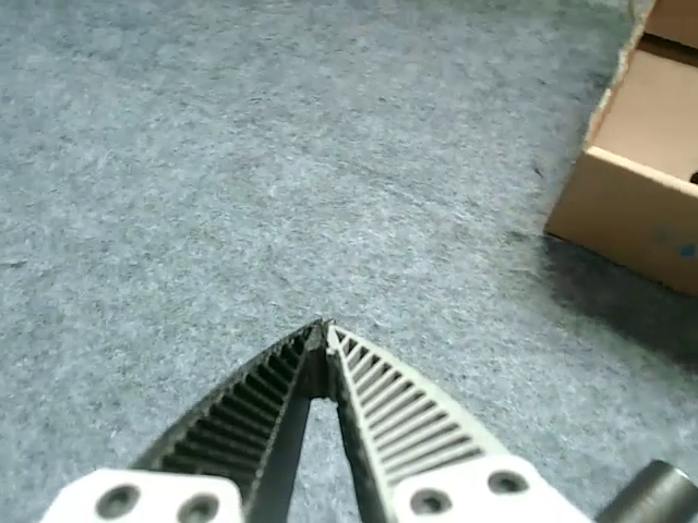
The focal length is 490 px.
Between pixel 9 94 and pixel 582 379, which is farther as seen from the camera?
pixel 9 94

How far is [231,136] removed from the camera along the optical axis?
249 mm

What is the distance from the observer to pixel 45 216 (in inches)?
9.17

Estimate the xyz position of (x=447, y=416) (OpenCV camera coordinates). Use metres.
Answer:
(0.019, 0.029, 0.093)

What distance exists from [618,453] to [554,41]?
20.7cm

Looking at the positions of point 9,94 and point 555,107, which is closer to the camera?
point 555,107

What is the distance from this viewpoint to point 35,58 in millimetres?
289

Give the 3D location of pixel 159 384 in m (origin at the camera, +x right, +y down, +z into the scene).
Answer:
(-0.073, 0.047, 0.190)

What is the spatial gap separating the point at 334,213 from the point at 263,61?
11.0 centimetres

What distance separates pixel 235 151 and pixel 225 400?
0.170 meters

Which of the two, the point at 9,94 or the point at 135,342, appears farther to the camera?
the point at 9,94

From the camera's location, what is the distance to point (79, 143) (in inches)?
9.99

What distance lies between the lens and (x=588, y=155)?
16.5cm

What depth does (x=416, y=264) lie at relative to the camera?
207 millimetres

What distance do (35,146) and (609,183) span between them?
0.876ft

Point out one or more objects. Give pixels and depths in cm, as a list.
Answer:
- box [642,185]: 16.2 cm

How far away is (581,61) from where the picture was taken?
0.256m

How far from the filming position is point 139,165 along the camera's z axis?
0.244 metres
